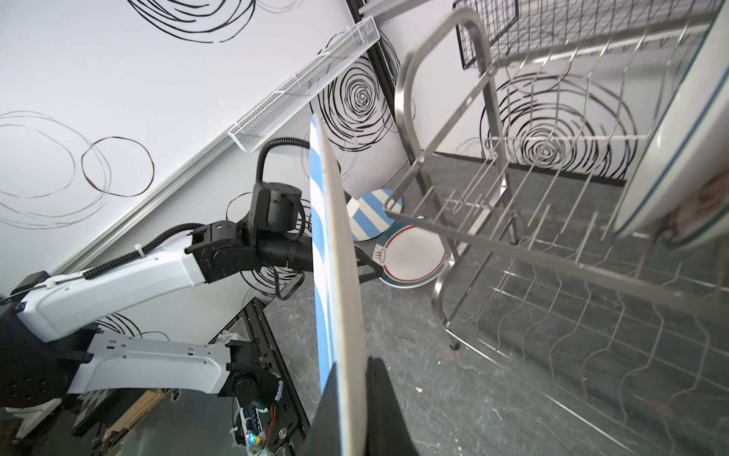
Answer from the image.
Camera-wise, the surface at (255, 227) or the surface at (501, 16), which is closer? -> The surface at (255, 227)
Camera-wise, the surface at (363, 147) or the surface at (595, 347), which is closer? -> The surface at (595, 347)
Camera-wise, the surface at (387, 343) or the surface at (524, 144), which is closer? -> The surface at (387, 343)
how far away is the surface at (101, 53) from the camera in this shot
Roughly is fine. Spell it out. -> Forty-nine centimetres
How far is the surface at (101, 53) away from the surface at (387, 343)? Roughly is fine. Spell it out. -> Seventy-seven centimetres
